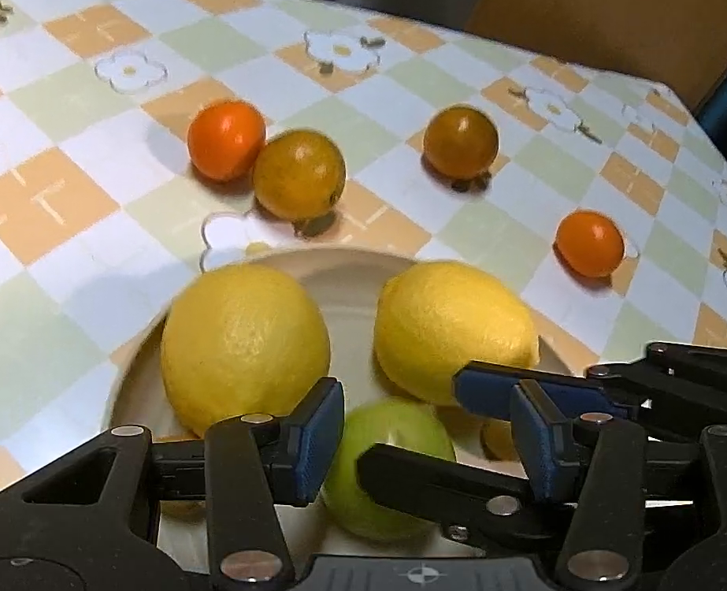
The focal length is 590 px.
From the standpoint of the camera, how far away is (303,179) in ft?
0.846

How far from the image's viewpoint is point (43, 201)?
240mm

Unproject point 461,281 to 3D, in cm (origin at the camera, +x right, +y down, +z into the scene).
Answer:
(3.6, -0.5, 21.6)

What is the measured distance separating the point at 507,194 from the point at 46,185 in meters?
0.265

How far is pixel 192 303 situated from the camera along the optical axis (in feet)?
0.584

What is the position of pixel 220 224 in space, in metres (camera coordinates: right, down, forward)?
(-0.067, -0.032, 0.269)

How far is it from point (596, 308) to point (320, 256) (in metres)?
0.172

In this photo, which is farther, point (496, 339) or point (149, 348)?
point (496, 339)

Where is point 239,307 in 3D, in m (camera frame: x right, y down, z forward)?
(-0.037, 0.004, 0.176)

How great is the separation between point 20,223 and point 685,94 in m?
0.729

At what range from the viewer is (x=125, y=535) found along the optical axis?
0.068 meters

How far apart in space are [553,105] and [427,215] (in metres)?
0.217

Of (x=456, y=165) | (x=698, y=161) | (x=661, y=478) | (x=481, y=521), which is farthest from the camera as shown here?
(x=698, y=161)

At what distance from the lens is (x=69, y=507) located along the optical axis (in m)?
0.072

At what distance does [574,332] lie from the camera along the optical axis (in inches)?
11.96

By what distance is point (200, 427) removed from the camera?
0.566 feet

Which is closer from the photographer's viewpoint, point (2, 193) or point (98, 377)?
point (98, 377)

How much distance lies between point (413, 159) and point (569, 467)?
0.270 m

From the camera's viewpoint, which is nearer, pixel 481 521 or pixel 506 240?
pixel 481 521

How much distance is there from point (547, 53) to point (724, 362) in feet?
1.970

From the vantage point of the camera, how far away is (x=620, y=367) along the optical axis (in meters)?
0.174

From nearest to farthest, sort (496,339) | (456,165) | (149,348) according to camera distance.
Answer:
(149,348) < (496,339) < (456,165)

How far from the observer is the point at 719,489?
71mm
